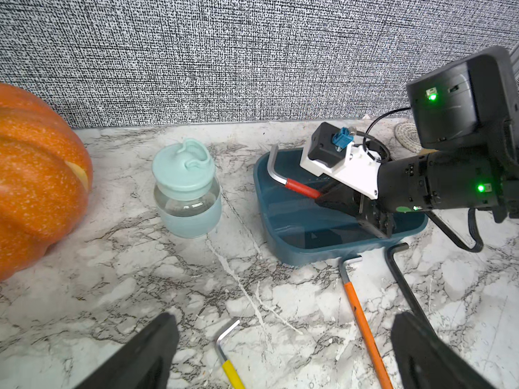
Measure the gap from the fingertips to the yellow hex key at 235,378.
roughly 19.5 cm
